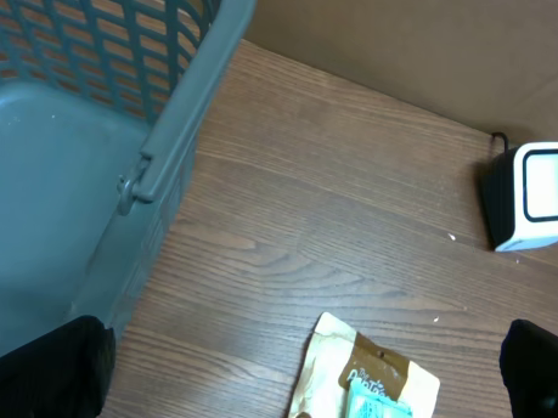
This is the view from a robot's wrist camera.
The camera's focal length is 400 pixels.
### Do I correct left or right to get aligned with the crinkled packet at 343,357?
Looks like right.

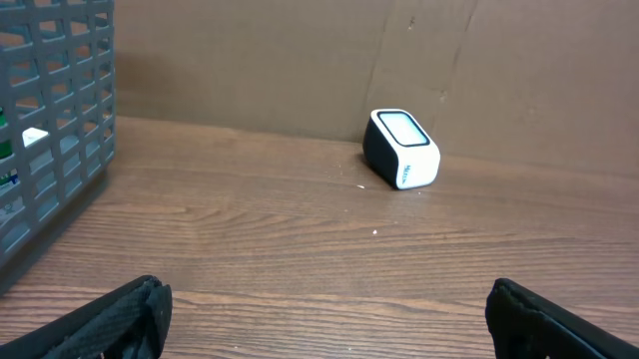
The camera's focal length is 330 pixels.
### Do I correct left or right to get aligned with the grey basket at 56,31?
Looks like left.

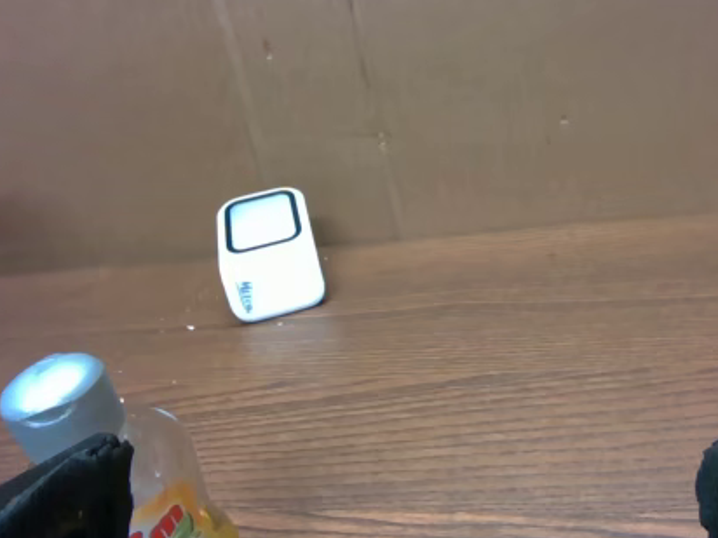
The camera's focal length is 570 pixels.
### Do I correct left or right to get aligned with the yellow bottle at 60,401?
Looks like left.

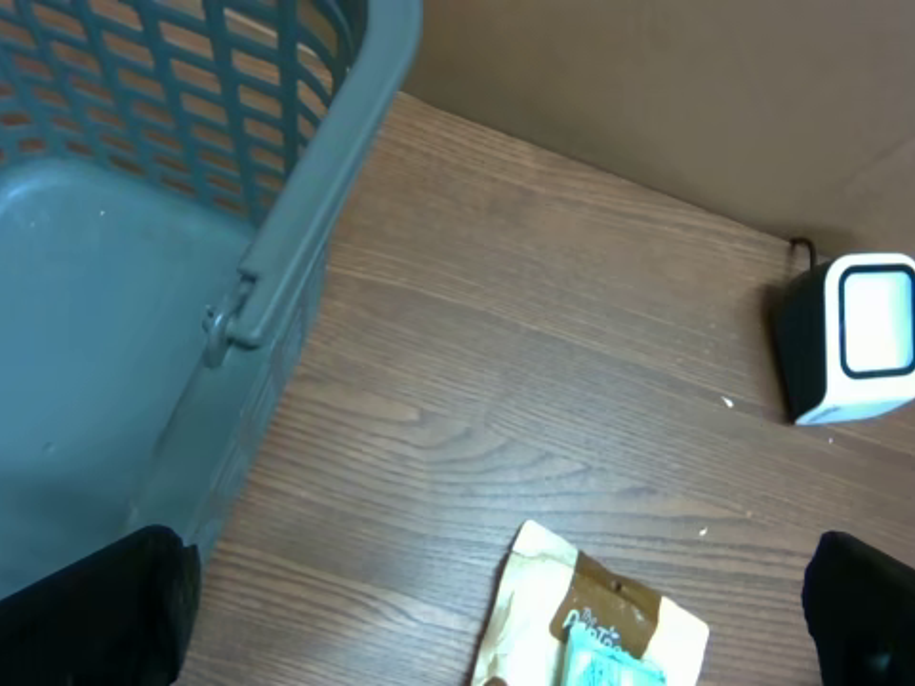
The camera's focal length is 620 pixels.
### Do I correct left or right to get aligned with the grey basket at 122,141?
Looks like left.

